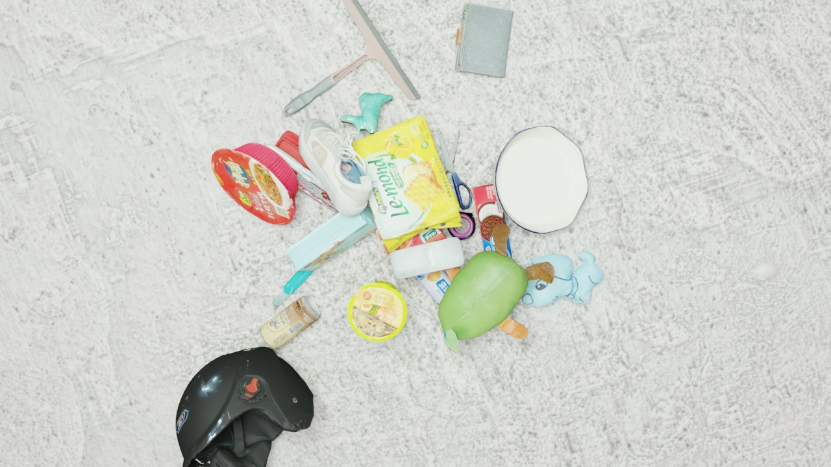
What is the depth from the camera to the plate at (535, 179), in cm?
115.1
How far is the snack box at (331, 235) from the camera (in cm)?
116.4
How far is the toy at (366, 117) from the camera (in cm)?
115.6
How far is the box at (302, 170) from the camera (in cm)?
116.7
